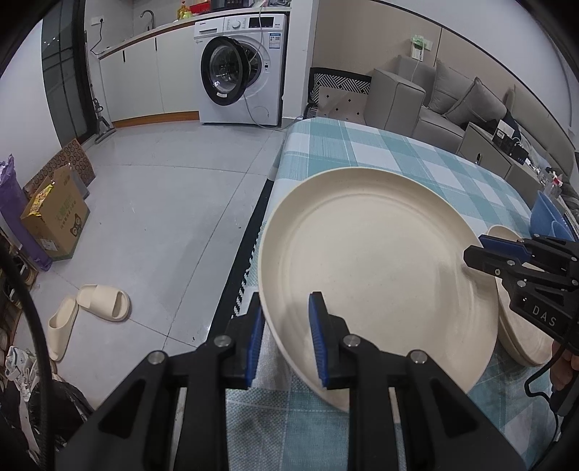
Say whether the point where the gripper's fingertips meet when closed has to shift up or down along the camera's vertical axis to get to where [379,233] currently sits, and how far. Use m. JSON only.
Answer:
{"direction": "up", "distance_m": 0.040}

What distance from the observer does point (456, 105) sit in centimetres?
104.1

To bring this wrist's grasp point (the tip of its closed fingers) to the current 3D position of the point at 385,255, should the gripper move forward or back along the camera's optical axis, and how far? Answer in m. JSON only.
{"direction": "forward", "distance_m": 0.030}

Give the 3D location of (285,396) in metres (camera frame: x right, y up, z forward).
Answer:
(-0.001, -0.101, 0.118)

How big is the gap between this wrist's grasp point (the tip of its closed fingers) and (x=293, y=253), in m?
0.03

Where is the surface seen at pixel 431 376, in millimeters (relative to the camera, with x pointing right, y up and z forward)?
(47, -45, 51)

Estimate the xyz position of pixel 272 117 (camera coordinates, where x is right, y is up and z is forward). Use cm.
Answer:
(-10.5, 84.5, 135.7)

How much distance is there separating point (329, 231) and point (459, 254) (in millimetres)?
129

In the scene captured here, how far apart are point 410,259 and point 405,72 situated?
1.90m

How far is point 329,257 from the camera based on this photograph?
0.16m

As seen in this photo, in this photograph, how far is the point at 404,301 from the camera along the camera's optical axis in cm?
14.0

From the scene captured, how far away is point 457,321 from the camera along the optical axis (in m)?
0.13

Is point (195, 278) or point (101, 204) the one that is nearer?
point (195, 278)

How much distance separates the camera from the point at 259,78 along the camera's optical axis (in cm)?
114.7

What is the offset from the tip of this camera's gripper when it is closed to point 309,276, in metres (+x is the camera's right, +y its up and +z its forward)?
(0.015, 0.011, 0.015)

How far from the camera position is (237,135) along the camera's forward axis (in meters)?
1.33

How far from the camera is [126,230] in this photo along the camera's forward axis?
763 mm

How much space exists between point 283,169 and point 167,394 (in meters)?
0.27

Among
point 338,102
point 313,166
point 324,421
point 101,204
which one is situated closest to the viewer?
point 324,421

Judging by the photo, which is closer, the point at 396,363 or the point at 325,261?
the point at 396,363

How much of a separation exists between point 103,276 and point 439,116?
2.19 metres

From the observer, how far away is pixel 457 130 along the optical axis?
1004mm

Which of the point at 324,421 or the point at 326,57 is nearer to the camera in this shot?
the point at 324,421

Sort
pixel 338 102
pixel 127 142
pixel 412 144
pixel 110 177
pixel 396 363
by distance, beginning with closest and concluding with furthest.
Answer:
pixel 396 363
pixel 412 144
pixel 110 177
pixel 127 142
pixel 338 102

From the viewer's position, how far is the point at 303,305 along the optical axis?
13.5 centimetres

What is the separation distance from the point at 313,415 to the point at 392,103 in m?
1.34

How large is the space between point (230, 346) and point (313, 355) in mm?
65
